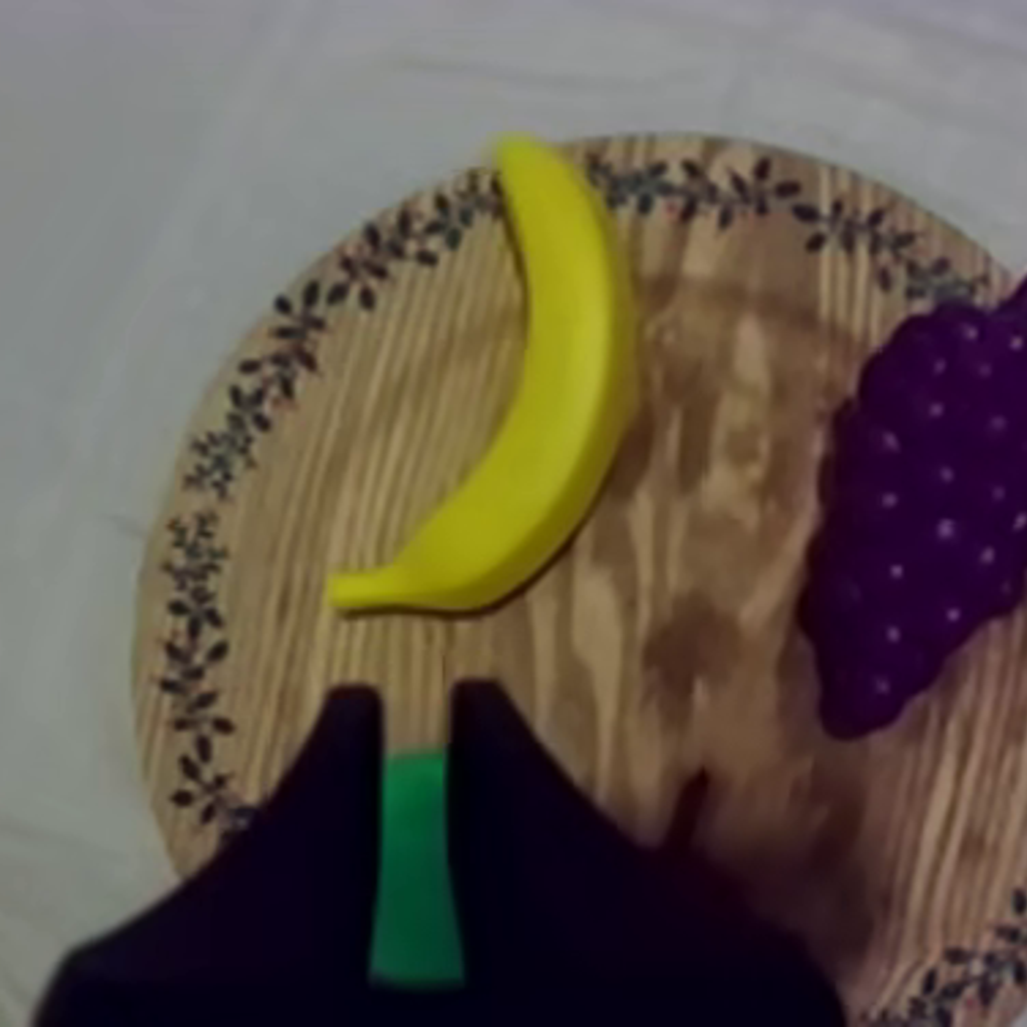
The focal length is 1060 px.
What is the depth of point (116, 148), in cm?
40.4
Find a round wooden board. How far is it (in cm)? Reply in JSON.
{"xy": [924, 839], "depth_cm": 27.5}
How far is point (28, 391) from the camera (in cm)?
38.9
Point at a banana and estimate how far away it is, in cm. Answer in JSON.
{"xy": [490, 536], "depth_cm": 30.2}
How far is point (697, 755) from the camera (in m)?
0.297
